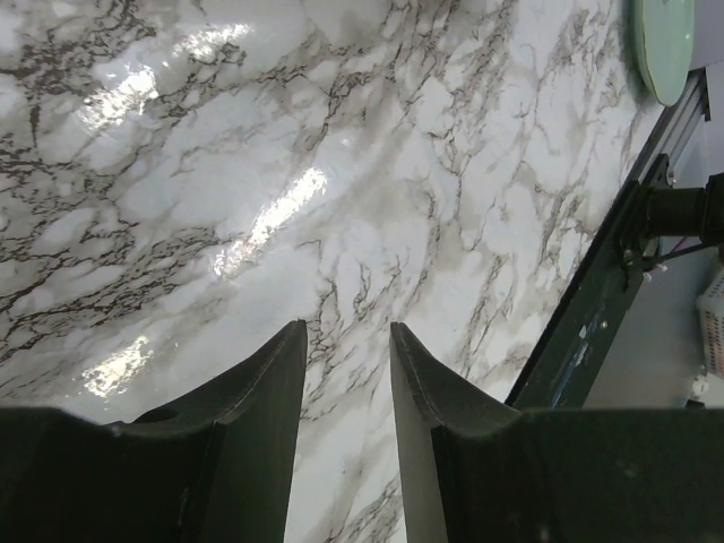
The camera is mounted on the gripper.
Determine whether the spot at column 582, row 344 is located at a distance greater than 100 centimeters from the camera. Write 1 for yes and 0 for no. 0
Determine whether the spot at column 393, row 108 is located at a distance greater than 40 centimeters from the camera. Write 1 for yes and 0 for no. 0
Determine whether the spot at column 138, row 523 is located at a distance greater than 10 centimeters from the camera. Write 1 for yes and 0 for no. 0
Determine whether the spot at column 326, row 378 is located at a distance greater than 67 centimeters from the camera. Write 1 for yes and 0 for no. 0
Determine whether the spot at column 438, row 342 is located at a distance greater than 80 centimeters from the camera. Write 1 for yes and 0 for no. 0
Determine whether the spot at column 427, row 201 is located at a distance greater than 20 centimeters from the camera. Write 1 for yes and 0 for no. 1
